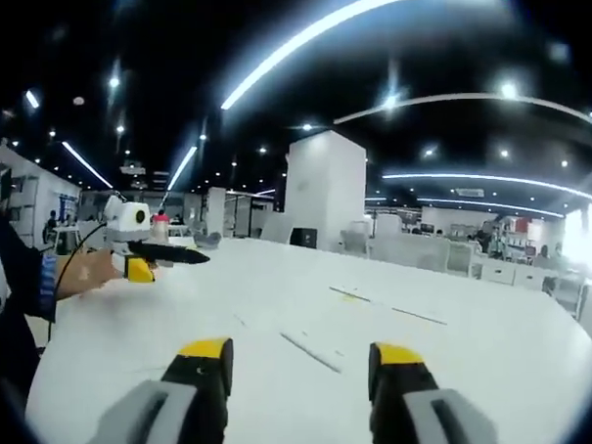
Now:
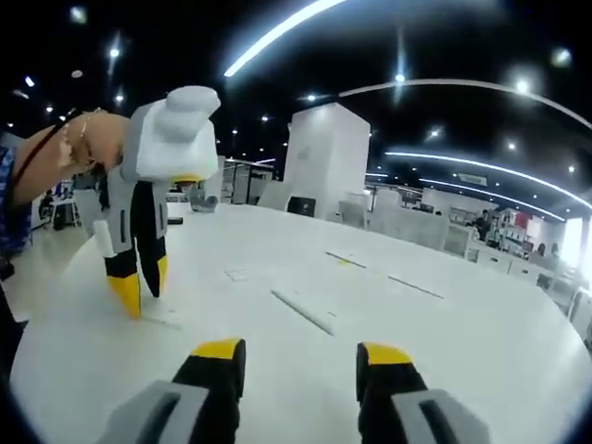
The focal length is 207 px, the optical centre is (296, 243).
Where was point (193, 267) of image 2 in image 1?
[201, 309]
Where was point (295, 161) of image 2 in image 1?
[294, 192]
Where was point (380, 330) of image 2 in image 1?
hidden
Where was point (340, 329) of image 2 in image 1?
[347, 367]
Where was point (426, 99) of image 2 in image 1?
[418, 118]
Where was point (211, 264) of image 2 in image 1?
[219, 306]
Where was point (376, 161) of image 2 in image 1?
[374, 186]
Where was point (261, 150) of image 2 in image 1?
[261, 181]
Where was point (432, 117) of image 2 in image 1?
[425, 136]
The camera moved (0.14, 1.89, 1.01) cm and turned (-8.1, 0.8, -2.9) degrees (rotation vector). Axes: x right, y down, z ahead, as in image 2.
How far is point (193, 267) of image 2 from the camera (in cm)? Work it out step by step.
Same point in image 1: (201, 309)
Lens distortion: too large to triangulate
Estimated depth ≈ 29.9 cm
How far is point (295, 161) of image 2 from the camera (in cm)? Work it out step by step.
Same point in image 1: (294, 192)
Lens distortion: small
Corrected for the turn = (294, 192) rotated by (8.1, -0.8, 2.9) degrees = (294, 160)
Disparity in x = 294 − 295 = -1 px, too small to triangulate
Estimated depth ≈ 297.9 cm
